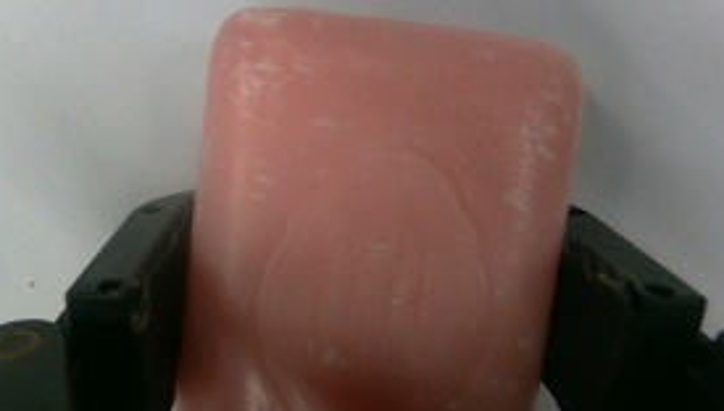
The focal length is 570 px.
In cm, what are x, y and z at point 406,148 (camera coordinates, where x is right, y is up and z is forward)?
(0.5, 0.7, 6.8)

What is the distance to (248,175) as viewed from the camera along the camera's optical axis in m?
0.07

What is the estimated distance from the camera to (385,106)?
0.224 ft

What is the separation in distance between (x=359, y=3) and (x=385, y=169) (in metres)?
0.05

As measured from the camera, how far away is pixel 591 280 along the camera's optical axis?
7.4cm

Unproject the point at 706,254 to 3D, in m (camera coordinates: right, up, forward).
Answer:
(0.065, -0.009, 0.116)

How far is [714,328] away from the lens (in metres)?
0.12

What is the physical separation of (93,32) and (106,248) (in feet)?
0.16

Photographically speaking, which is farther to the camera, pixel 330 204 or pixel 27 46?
pixel 27 46

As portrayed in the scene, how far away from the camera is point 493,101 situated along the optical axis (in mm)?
70

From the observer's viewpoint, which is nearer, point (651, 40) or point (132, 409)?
point (132, 409)

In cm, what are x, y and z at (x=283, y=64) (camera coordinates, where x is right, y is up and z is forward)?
(-1.0, 1.7, 6.8)

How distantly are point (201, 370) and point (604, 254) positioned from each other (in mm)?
53

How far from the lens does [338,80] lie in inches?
2.67

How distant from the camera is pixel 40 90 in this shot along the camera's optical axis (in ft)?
0.33

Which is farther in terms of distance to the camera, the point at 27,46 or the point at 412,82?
the point at 27,46

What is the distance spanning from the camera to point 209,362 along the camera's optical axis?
0.07 m

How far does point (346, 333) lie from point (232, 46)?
39 millimetres

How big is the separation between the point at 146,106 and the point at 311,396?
0.06 meters

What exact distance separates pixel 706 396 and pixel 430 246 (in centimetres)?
3.3

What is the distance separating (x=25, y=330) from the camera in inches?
2.38
